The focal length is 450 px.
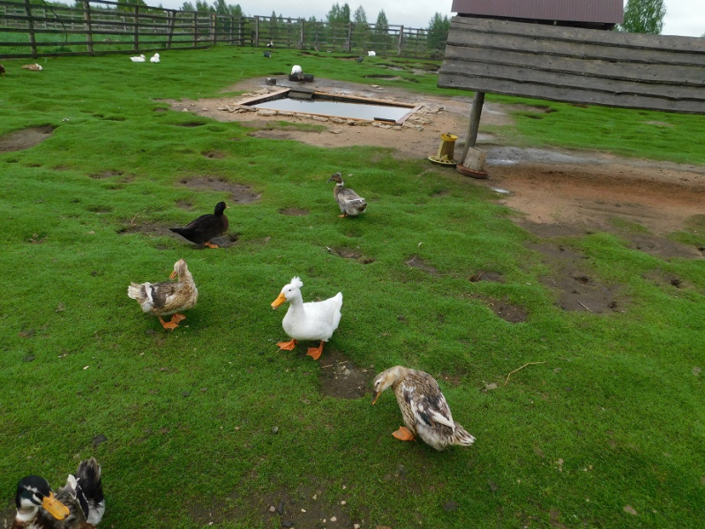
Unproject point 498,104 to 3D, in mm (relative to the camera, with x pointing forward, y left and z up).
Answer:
(19703, -6419, 7061)

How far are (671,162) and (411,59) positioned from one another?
2955cm

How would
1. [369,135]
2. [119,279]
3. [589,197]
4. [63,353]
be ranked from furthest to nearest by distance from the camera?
[369,135]
[589,197]
[119,279]
[63,353]

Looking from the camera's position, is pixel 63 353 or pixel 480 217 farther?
pixel 480 217

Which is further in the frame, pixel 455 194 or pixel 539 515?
pixel 455 194

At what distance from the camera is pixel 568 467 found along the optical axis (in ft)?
11.2

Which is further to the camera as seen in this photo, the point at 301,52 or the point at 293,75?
the point at 301,52

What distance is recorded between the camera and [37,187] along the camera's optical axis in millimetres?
7320

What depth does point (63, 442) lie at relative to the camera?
10.9 feet

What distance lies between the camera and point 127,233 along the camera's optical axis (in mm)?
6410

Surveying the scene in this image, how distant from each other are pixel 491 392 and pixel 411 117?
12.4 m

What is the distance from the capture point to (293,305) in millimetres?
4219

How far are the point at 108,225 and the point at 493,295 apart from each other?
5.46 m

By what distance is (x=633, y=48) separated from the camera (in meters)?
9.20

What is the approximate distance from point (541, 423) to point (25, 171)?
9.05 meters

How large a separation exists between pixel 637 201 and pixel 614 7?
55.1 feet

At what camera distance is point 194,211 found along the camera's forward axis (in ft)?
23.4

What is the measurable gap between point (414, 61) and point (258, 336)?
36310mm

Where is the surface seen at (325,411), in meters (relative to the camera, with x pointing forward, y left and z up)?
(3.76, 0.23, -1.24)

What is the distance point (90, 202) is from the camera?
7090 mm

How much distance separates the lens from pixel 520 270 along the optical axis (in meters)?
6.11

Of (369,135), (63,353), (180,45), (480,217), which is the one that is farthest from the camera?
(180,45)

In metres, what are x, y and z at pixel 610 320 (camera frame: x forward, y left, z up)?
(5.13, -2.96, -0.64)
